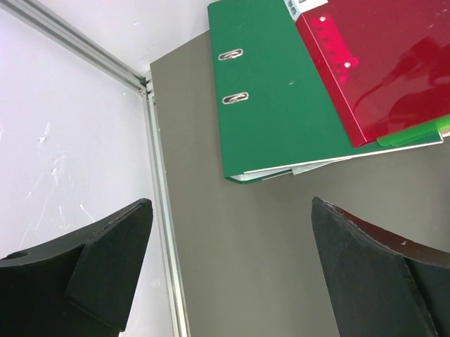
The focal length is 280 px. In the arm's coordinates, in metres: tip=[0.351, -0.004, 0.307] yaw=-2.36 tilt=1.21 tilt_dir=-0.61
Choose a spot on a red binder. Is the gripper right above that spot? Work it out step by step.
Red binder: at (380, 52)
Going straight down, the gripper lands at: (317, 234)
Gap right in the picture ≈ 0.113 m
Gap up in the picture ≈ 0.233 m
Picture right, in the arm's axes = (cos(yaw), sin(yaw)) = (cos(-2.36), sin(-2.36)) = (-0.710, -0.704)
Picture up, in the arm's axes = (-sin(yaw), cos(yaw)) = (0.704, -0.710)
Move = gap right · picture right + gap up · picture up = 0.113 · (-0.710, -0.704) + 0.233 · (0.704, -0.710) = (0.084, -0.245) m
New position = tip + move = (0.351, -0.004) + (0.084, -0.245) = (0.435, -0.249) m
Distance to move = √(0.084² + (-0.245)²) = 0.259 m
Lined up (within 0.02 m)? 0.259 ≥ 0.02, so no
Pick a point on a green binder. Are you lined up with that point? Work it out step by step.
Green binder: at (280, 126)
Going straight down, the gripper lands at: (317, 234)
Gap right in the picture ≈ -0.026 m
Gap up in the picture ≈ 0.144 m
Picture right, in the arm's axes = (cos(yaw), sin(yaw)) = (cos(-2.36), sin(-2.36)) = (-0.710, -0.704)
Picture up, in the arm's axes = (-sin(yaw), cos(yaw)) = (0.704, -0.710)
Move = gap right · picture right + gap up · picture up = -0.026 · (-0.710, -0.704) + 0.144 · (0.704, -0.710) = (0.120, -0.084) m
New position = tip + move = (0.351, -0.004) + (0.120, -0.084) = (0.471, -0.088) m
Distance to move = √(0.120² + (-0.084)²) = 0.146 m
Lined up (within 0.02 m)? 0.146 ≥ 0.02, so no
